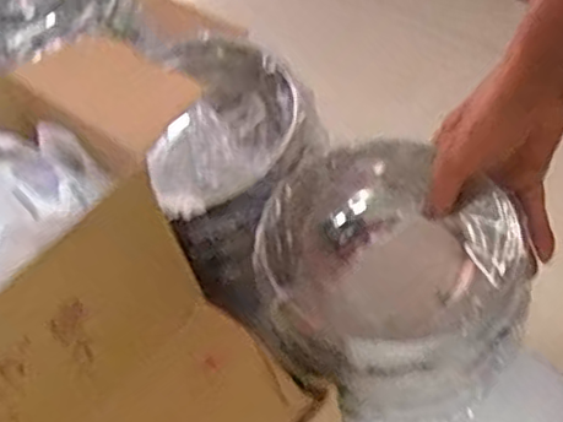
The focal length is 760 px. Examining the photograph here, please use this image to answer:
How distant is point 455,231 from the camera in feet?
1.58

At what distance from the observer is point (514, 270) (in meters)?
0.42

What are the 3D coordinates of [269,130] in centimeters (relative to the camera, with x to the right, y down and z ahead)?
(-0.4, -5.4, 55.0)

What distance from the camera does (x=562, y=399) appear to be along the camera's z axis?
0.52 m

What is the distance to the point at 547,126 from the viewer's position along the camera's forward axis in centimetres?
45.7

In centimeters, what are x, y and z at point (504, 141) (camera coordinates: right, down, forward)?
(13.8, -4.1, 45.4)

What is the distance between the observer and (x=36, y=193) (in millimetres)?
423

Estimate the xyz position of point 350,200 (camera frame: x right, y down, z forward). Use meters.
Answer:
(0.047, -0.005, 0.490)

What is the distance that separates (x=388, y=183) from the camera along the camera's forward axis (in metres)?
0.49

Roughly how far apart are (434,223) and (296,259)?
9.1 cm

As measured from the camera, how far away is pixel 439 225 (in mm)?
476

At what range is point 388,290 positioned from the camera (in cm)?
46.0

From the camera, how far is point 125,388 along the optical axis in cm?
44.0
